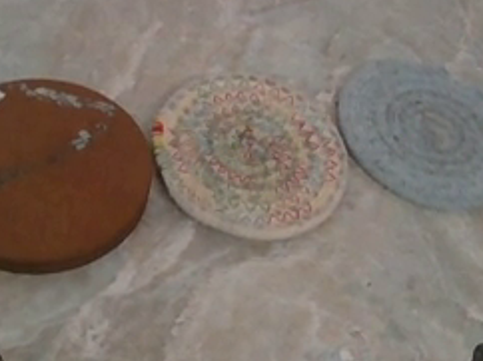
In which direction, right or left, would the blue-grey coaster near x=426, y=132 travel across the frame if it were brought toward the middle?
A) left B) right
A
Does the brown cork coaster near x=36, y=172 come before or after the image centre in a left-to-right scan?
A) before B) after
A
If the camera turned away from the brown cork coaster near x=36, y=172 by mistake, from which edge of the view would the brown cork coaster near x=36, y=172 leave, left or right?
A) left B) right
A
